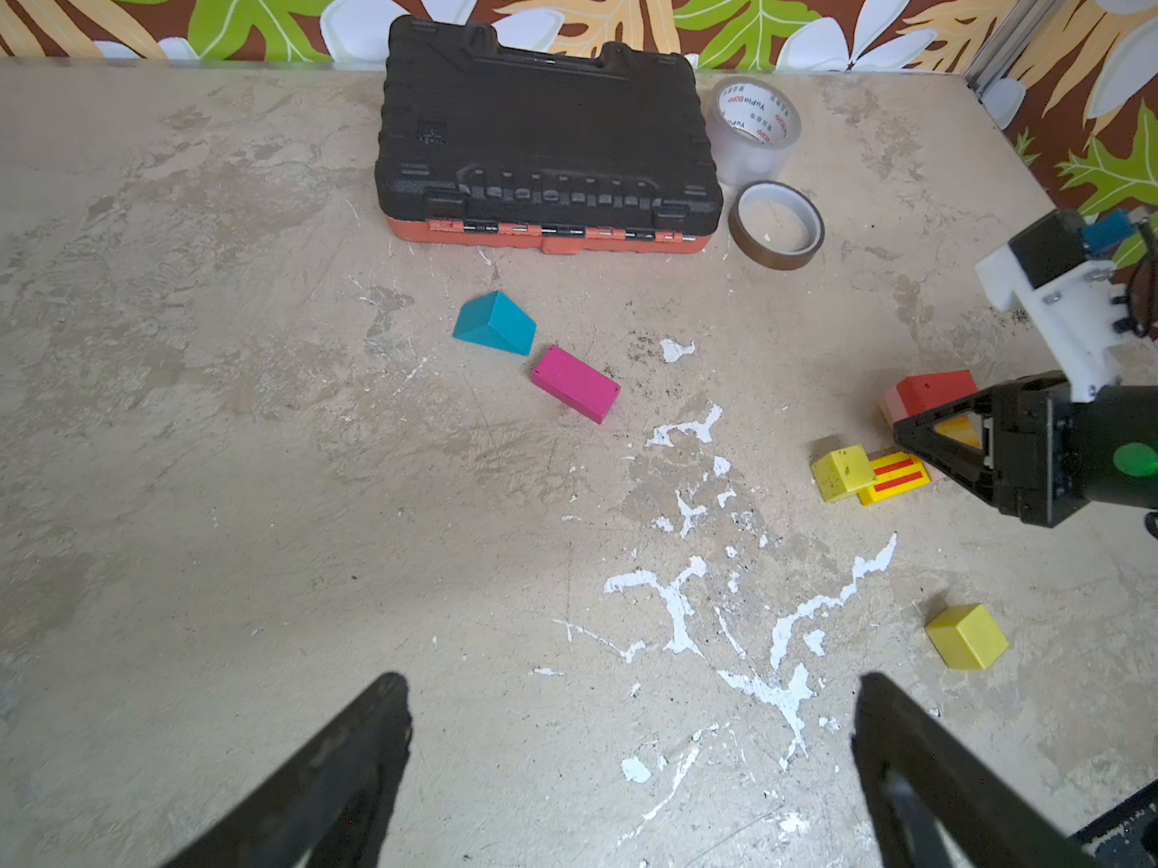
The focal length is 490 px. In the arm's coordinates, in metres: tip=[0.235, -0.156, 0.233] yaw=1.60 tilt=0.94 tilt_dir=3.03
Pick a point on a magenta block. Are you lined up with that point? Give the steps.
Magenta block: at (576, 383)
Where the gripper would land if lowered vertically: (552, 696)
Error right in the image ≈ 0.004 m
Error up in the image ≈ 0.190 m
Image right, in the arm's axes = (cos(yaw), sin(yaw)) = (cos(1.60), sin(1.60)) = (-0.029, 1.000)
Image up, in the arm's axes = (-sin(yaw), cos(yaw)) = (-1.000, -0.029)
Move = error right × image right + error up × image up = 0.004 × (-0.029, 1.000) + 0.190 × (-1.000, -0.029) = (-0.190, -0.002) m
Goal = tip + move = (0.235, -0.156) + (-0.190, -0.002) = (0.045, -0.158) m
Distance to move = √((-0.190)² + (-0.002)²) = 0.190 m
Lined up (within 0.02 m)? 0.190 ≥ 0.02, so no
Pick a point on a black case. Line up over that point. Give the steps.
Black case: at (542, 139)
Where the gripper would land if lowered vertically: (552, 696)
Error right in the image ≈ -0.035 m
Error up in the image ≈ 0.363 m
Image right, in the arm's axes = (cos(yaw), sin(yaw)) = (cos(1.60), sin(1.60)) = (-0.029, 1.000)
Image up, in the arm's axes = (-sin(yaw), cos(yaw)) = (-1.000, -0.029)
Move = error right × image right + error up × image up = -0.035 × (-0.029, 1.000) + 0.363 × (-1.000, -0.029) = (-0.362, -0.046) m
Goal = tip + move = (0.235, -0.156) + (-0.362, -0.046) = (-0.127, -0.202) m
Distance to move = √((-0.362)² + (-0.046)²) = 0.365 m
Already lined up (within 0.02 m)? 0.365 ≥ 0.02, so no
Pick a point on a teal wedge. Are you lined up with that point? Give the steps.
Teal wedge: at (494, 323)
Where the gripper would land if lowered vertically: (552, 696)
Error right in the image ≈ -0.058 m
Error up in the image ≈ 0.223 m
Image right, in the arm's axes = (cos(yaw), sin(yaw)) = (cos(1.60), sin(1.60)) = (-0.029, 1.000)
Image up, in the arm's axes = (-sin(yaw), cos(yaw)) = (-1.000, -0.029)
Move = error right × image right + error up × image up = -0.058 × (-0.029, 1.000) + 0.223 × (-1.000, -0.029) = (-0.221, -0.064) m
Goal = tip + move = (0.235, -0.156) + (-0.221, -0.064) = (0.014, -0.220) m
Distance to move = √((-0.221)² + (-0.064)²) = 0.230 m
Lined up (within 0.02 m)? 0.230 ≥ 0.02, so no
